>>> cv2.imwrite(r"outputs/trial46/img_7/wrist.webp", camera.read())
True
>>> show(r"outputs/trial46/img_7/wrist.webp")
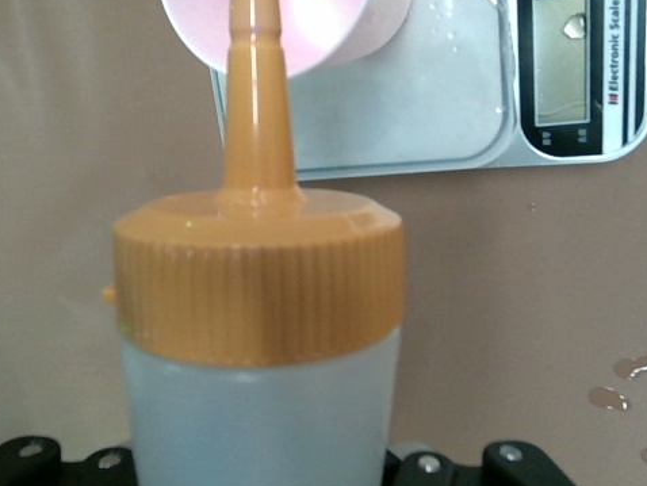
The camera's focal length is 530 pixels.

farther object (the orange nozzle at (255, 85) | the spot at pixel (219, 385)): the orange nozzle at (255, 85)
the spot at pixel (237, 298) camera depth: 8 cm
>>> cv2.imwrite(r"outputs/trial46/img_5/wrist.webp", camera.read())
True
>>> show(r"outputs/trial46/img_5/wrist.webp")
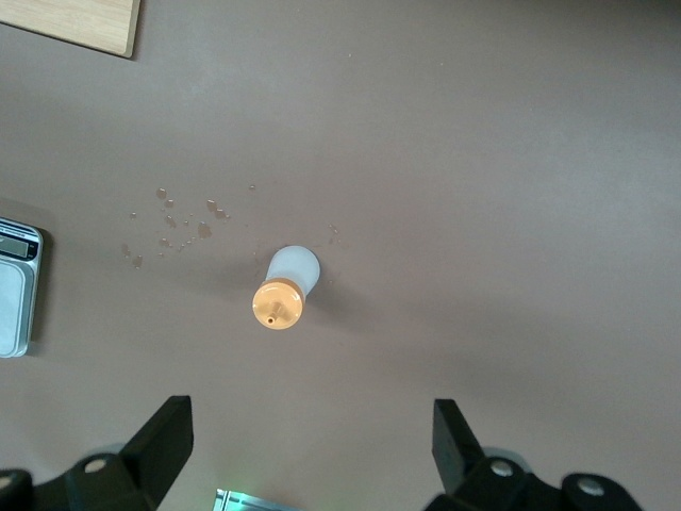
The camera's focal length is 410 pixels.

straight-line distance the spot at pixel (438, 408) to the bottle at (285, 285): 31 cm
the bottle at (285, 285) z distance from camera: 43 cm
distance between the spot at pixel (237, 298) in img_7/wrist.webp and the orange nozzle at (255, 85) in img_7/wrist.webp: 6 cm
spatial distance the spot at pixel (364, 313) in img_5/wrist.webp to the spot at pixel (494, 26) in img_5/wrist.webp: 42 cm
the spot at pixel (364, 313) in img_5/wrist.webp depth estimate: 60 cm
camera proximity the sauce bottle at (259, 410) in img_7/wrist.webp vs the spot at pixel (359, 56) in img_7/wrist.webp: the sauce bottle at (259, 410) in img_7/wrist.webp
